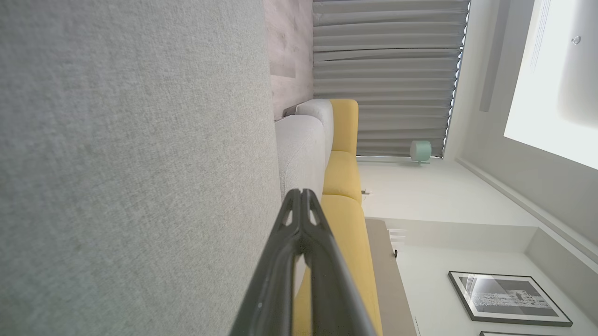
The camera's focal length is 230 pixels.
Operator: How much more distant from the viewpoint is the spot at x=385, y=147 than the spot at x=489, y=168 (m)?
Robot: 0.8 meters
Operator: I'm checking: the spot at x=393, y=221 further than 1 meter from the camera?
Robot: yes
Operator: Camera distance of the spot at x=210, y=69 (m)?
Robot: 0.2 meters
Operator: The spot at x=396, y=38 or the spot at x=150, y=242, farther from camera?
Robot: the spot at x=396, y=38
